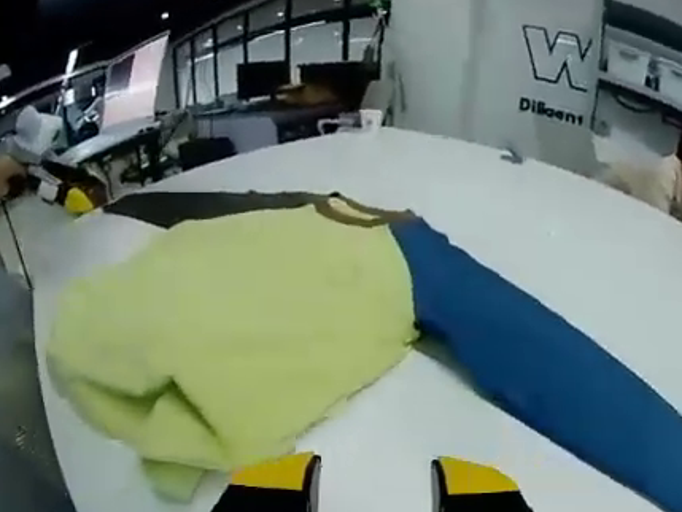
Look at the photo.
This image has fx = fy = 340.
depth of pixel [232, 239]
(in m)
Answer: 0.38 m, roughly.
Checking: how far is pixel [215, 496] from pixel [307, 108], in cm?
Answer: Approximately 244 cm.
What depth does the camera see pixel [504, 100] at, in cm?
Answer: Its depth is about 229 cm.
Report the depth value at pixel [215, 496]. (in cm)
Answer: I'd estimate 13 cm.
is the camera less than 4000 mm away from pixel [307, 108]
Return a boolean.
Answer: true
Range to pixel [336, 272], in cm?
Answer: That's 31 cm.
